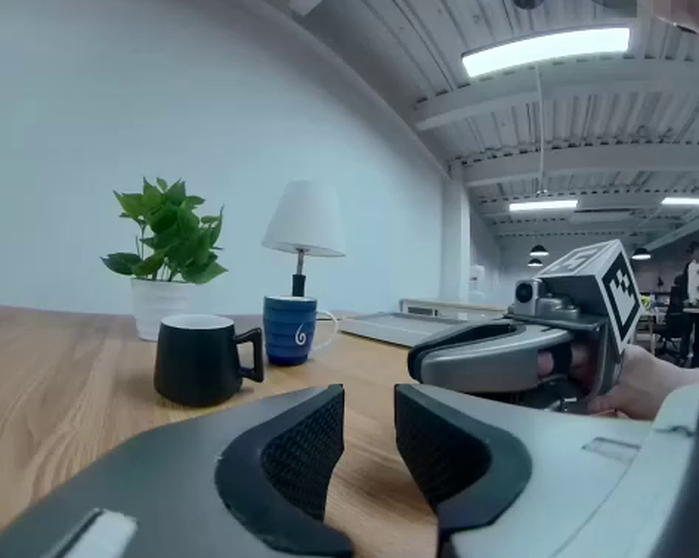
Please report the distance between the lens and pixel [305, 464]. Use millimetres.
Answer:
roughly 71 mm
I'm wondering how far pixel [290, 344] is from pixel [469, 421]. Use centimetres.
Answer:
roughly 26.9 cm
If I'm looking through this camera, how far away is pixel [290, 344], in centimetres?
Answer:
roughly 29.6 cm
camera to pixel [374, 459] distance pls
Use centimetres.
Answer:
roughly 13.6 cm
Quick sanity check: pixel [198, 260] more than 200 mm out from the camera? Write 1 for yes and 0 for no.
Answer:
1
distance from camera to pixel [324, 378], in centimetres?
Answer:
roughly 27.3 cm
